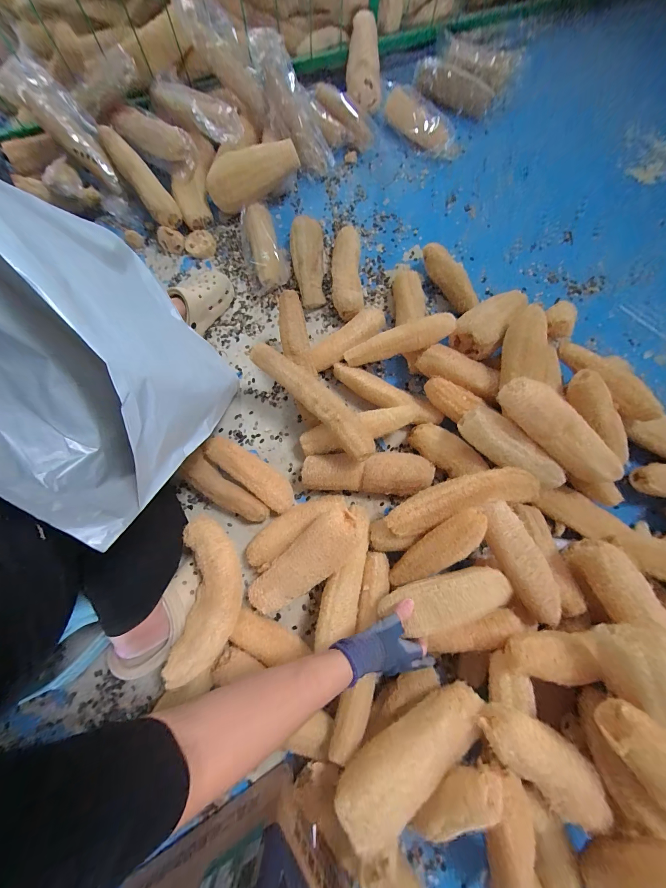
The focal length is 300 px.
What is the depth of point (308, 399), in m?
0.553
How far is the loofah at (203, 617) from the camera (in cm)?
52.2
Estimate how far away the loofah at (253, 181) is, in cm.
77.2
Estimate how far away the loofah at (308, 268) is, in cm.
75.2
